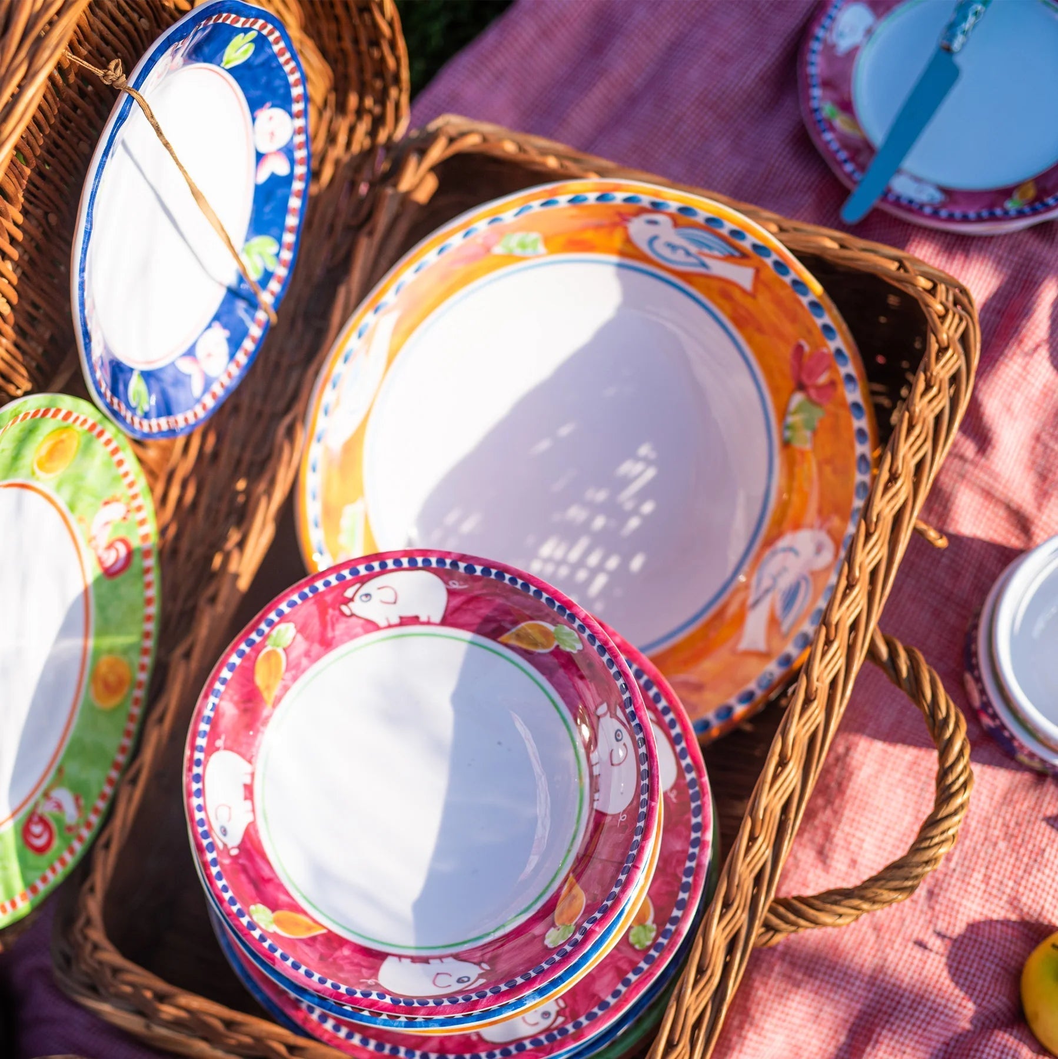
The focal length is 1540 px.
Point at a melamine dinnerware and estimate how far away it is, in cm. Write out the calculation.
Location: (607, 426)
Opposite edges: (349, 324), (852, 519)
Size in the image = √((852 - 349)² + (519 - 324)²) = 539 px
Physical size ≈ 31.2 cm
Depth = focal length × physical size / size in the image = 1540 × 31.2 / 539 = 89.1 cm
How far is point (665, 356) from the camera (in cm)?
90.2
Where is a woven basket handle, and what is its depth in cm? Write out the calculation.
Location: (933, 826)
Opposite edges: (841, 925), (946, 693)
Size in the image = √((946 - 841)² + (925 - 693)²) = 255 px
Physical size ≈ 12.7 cm
Depth = focal length × physical size / size in the image = 1540 × 12.7 / 255 = 76.7 cm
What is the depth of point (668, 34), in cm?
104.0
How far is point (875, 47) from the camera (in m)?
0.96
